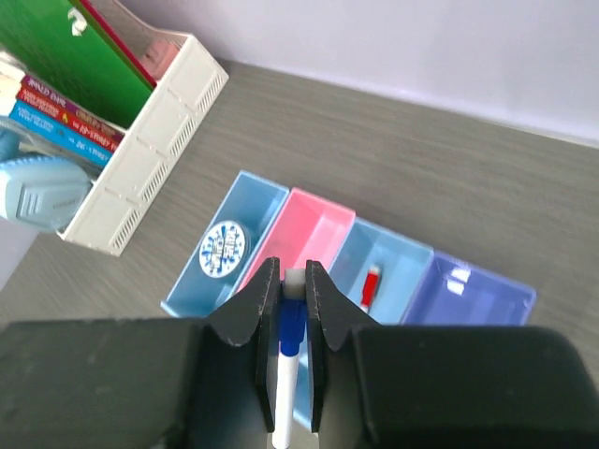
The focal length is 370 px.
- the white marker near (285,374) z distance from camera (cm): 16.4
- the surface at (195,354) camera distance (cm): 3.8
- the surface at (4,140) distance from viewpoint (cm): 45.2
